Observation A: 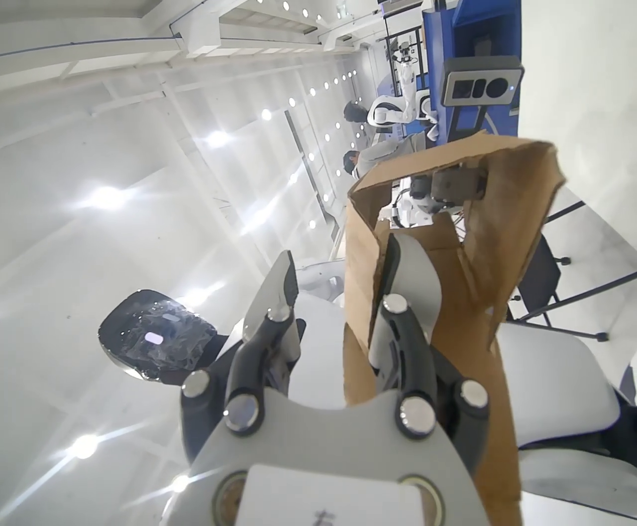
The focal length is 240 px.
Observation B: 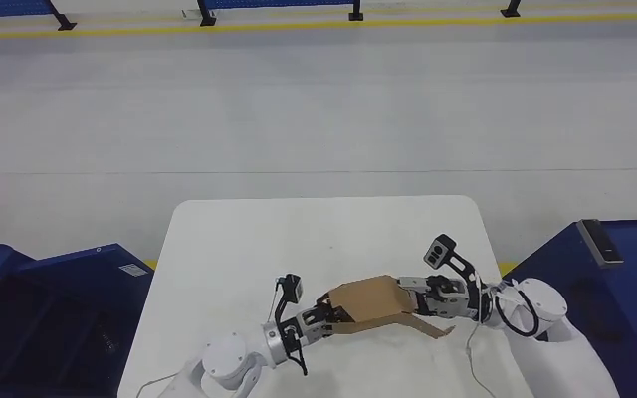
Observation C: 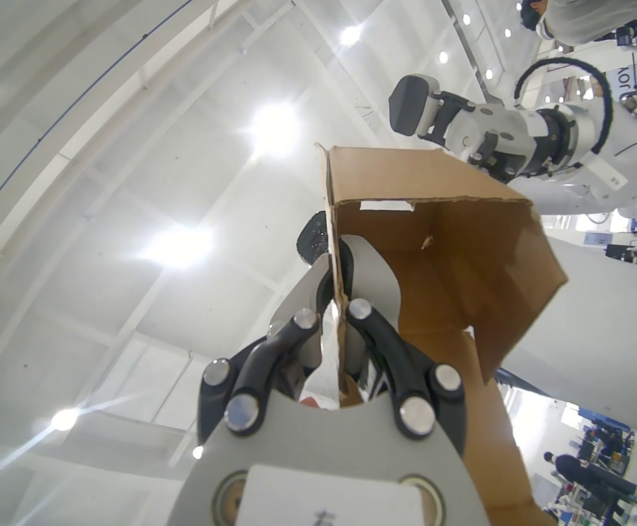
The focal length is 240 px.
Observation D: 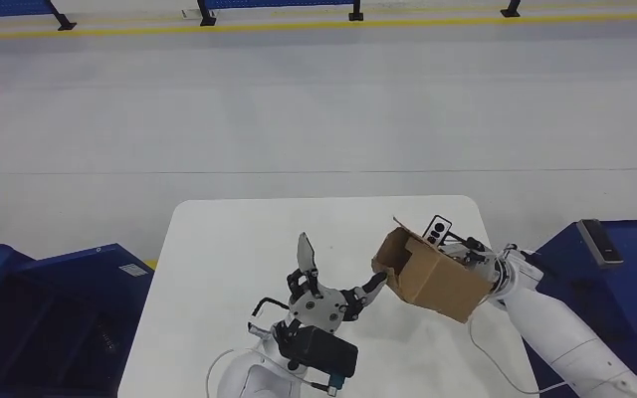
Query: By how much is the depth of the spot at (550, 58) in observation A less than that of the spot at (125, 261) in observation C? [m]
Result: 3.13 m
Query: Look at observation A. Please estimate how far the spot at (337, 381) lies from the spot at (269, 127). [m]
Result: 5.87 m
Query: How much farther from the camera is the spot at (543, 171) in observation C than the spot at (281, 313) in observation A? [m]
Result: 0.13 m
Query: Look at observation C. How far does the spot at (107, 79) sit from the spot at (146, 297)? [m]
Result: 3.09 m
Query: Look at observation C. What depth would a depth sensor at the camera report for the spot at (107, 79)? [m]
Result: 2.65 m
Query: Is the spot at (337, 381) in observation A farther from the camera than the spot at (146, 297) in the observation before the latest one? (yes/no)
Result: no
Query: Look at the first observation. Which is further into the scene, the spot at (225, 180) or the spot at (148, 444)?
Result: the spot at (225, 180)
